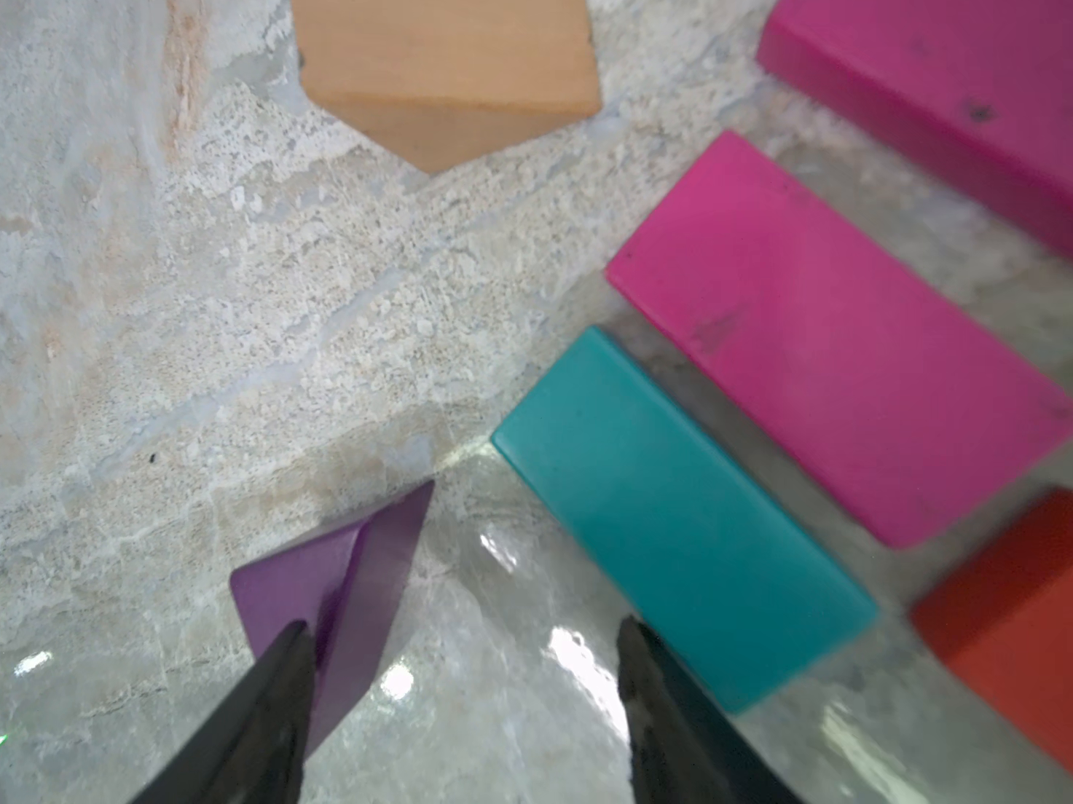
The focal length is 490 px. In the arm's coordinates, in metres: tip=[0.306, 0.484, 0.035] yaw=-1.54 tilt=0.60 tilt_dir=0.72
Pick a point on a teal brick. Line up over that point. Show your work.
Teal brick: pixel (674, 512)
Spot straight below the gripper: (509, 601)
Error right in the image ≈ 0.036 m
Error up in the image ≈ 0.027 m
Image right, in the arm's axes = (cos(yaw), sin(yaw)) = (cos(-1.54), sin(-1.54)) = (0.031, -1.000)
Image up, in the arm's axes = (-sin(yaw), cos(yaw)) = (1.000, 0.031)
Move = error right · image right + error up · image up = 0.036 · (0.031, -1.000) + 0.027 · (1.000, 0.031) = (0.028, -0.035) m
Goal = tip + move = (0.306, 0.484) + (0.028, -0.035) = (0.334, 0.449) m
Distance to move = √(0.028² + (-0.035)²) = 0.045 m
Lined up to begin with (within 0.02 m)? 0.045 ≥ 0.02, so no
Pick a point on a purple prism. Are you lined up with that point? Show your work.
Purple prism: pixel (335, 588)
Spot straight below the gripper: (509, 601)
Error right in the image ≈ -0.026 m
Error up in the image ≈ 0.010 m
Image right, in the arm's axes = (cos(yaw), sin(yaw)) = (cos(-1.54), sin(-1.54)) = (0.031, -1.000)
Image up, in the arm's axes = (-sin(yaw), cos(yaw)) = (1.000, 0.031)
Move = error right · image right + error up · image up = -0.026 · (0.031, -1.000) + 0.010 · (1.000, 0.031) = (0.009, 0.026) m
Goal = tip + move = (0.306, 0.484) + (0.009, 0.026) = (0.315, 0.510) m
Distance to move = √(0.009² + 0.026²) = 0.028 m
Lined up (within 0.02 m)? 0.028 ≥ 0.02, so no
